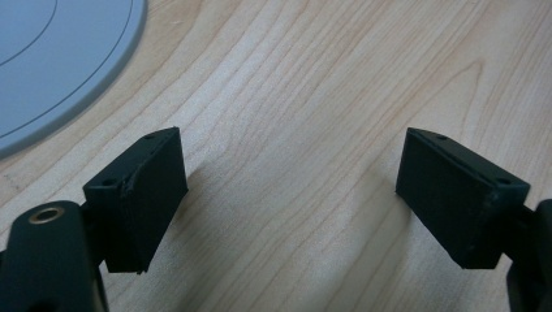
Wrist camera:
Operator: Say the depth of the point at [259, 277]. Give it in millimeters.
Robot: 91 millimeters
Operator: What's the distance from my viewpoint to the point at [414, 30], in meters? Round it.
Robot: 0.14 meters
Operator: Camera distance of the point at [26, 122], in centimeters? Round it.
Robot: 11 centimeters
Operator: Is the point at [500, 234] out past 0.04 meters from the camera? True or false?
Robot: True
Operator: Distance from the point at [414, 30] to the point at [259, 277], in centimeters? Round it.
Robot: 13 centimeters
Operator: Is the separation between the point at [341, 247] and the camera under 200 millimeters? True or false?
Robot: True
